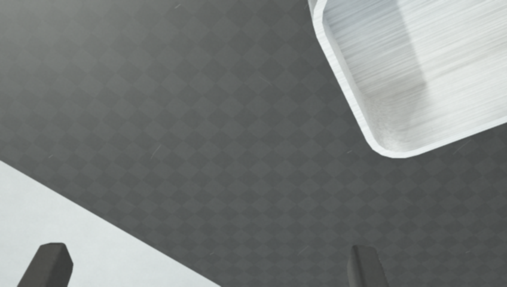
If you compare the spot at pixel (377, 223) and the spot at pixel (210, 56), the one nearest the gripper jaws is the spot at pixel (210, 56).
In the pointing direction, the distance still to close between the jaws and the bin near (417, 67) is 22 cm.
The bin near (417, 67) lies to the gripper's right.
The sideways correction needed to align the end effector with the spot at pixel (494, 97) is 17 cm right.
